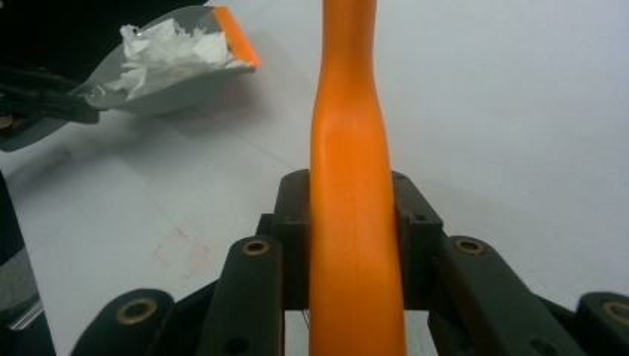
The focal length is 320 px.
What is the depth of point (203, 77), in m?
0.27
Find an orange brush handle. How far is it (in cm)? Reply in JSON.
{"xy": [356, 304], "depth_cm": 7.4}
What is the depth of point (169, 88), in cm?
26.9
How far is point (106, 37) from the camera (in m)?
0.48
